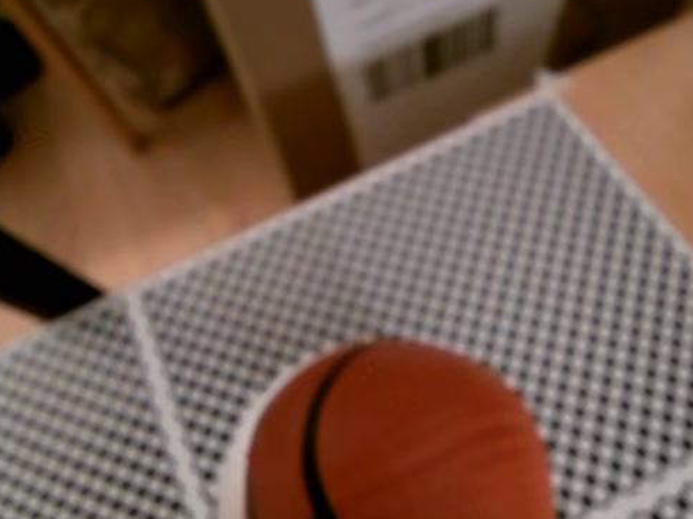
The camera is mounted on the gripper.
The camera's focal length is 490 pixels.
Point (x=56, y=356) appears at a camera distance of 26 cm.
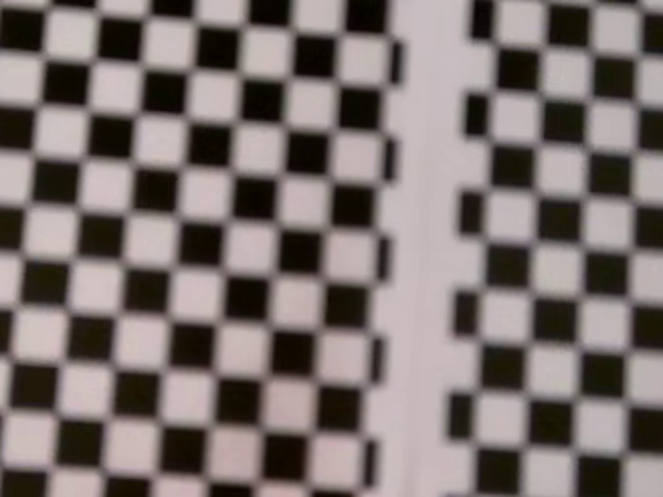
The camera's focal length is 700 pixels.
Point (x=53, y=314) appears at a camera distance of 9 cm.
